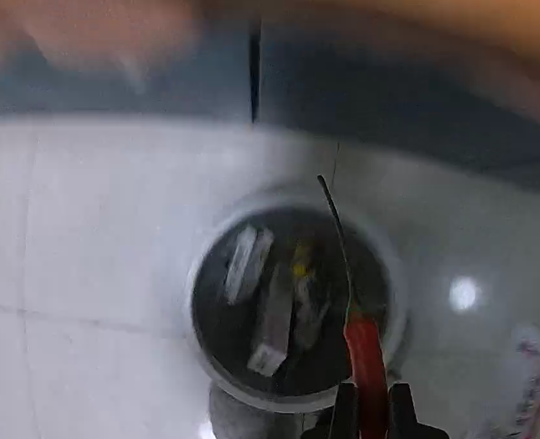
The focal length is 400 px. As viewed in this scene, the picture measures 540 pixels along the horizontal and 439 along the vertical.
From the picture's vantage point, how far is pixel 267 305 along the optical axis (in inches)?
20.53

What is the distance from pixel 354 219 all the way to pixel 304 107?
13.3 cm

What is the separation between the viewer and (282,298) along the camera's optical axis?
53.8 cm

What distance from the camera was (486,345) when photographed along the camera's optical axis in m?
0.69

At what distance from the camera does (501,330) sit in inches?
27.27

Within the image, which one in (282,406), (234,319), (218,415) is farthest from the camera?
(218,415)

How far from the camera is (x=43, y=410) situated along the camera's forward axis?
67.5 cm

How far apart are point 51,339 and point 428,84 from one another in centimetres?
75.8

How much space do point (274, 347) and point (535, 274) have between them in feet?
1.97

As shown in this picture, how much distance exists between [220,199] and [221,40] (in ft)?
1.51

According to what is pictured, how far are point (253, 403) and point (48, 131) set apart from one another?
2.036ft

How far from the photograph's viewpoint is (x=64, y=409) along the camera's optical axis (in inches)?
26.60

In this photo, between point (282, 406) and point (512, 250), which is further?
point (512, 250)

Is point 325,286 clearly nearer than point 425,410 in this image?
Yes

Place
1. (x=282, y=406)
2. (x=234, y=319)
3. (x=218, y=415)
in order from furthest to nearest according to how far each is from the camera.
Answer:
(x=218, y=415), (x=234, y=319), (x=282, y=406)

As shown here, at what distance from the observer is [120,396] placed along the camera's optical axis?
0.68m

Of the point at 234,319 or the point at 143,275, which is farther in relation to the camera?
the point at 143,275

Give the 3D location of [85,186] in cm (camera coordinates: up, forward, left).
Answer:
(7.2, 67.7, 34.2)

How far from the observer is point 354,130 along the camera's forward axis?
46.1 centimetres

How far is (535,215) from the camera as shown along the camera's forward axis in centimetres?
69.3

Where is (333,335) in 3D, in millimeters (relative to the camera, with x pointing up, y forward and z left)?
(-159, 525, -86)

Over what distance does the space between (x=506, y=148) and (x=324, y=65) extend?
0.798 feet

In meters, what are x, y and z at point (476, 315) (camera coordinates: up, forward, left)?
(-0.185, 0.691, -0.406)
